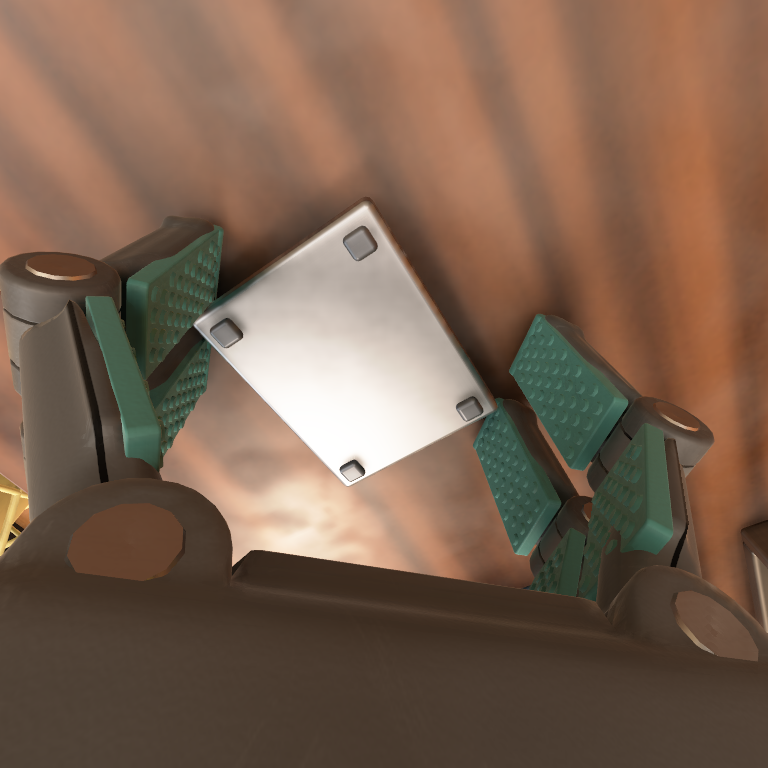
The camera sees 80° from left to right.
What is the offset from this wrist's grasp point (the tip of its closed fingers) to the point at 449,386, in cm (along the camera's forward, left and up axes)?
(0.7, -2.4, -0.5)

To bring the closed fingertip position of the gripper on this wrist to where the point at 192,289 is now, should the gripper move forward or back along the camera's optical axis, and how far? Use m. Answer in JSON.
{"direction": "back", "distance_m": 0.027}

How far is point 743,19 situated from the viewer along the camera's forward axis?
101 mm

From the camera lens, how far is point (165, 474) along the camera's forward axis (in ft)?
0.525

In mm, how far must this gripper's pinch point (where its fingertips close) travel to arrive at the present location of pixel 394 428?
25

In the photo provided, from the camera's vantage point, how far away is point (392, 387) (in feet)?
0.444

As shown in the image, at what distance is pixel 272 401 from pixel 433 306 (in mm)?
55

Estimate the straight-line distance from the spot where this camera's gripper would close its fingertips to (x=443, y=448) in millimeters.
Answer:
48

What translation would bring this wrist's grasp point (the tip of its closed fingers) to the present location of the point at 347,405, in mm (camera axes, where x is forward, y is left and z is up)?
(9, 6, -11)

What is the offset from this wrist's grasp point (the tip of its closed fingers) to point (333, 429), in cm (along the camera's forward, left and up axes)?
(1.3, 1.1, -1.9)

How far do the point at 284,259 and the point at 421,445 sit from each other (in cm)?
7.1

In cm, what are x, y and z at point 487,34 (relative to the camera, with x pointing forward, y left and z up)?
(10.0, -2.3, 7.6)

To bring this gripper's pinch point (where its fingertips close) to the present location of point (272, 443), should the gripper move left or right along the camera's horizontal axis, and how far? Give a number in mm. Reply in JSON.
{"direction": "left", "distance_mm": 33}

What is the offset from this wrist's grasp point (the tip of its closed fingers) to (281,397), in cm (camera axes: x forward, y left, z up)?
(0.6, 2.5, -0.9)

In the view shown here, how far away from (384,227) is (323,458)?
75 mm

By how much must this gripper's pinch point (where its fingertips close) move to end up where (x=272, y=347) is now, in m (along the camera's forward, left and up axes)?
(-0.002, 0.026, 0.005)

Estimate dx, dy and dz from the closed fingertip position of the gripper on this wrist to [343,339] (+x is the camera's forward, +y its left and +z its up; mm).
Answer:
(-2, 6, 8)

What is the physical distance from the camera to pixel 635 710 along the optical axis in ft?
0.114

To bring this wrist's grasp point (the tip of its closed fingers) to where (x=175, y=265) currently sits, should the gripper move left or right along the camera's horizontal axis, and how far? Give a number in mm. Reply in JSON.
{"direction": "left", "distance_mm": 36}

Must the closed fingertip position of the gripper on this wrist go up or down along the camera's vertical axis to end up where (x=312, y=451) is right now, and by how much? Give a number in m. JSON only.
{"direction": "down", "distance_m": 0.026}
